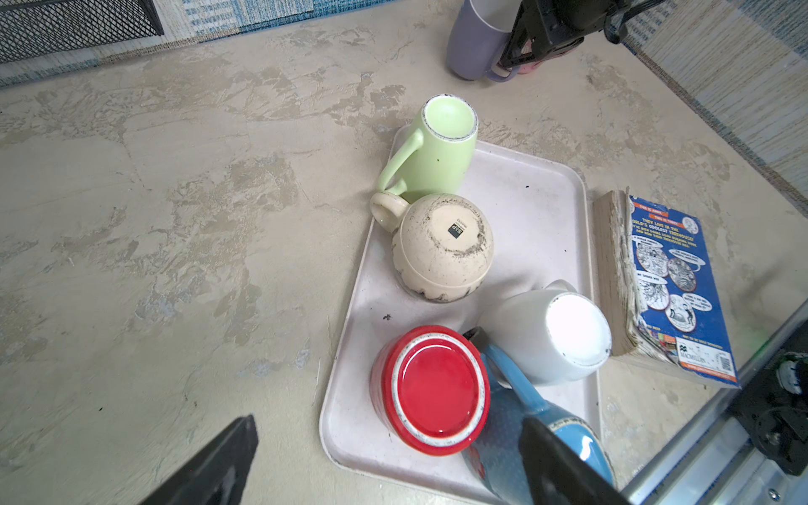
If fog creeps into the image from the bottom edge, which of the cream mug at column 439, row 228 or the red mug at column 430, row 393 is swallowed first?
the red mug

Which of the book or the cream mug at column 439, row 228 sits with a smaller gap to the image's lower border?
the book

Sweeping across the image from its right edge, which of the book or the red mug at column 430, row 393 would the gripper draw level with first?
the book

If I tell a helper to swap the red mug at column 430, row 393 with the book, in which direction would they carry the book across the image, right or left?
left

If a second camera were placed far out along the first camera's view direction, facing back at it, which object would it see as more distant, the red mug at column 430, row 393 or the book?
the red mug

With +z pointing forward from the camera, does the book have the greater z coordinate compared with the red mug at column 430, row 393?
yes

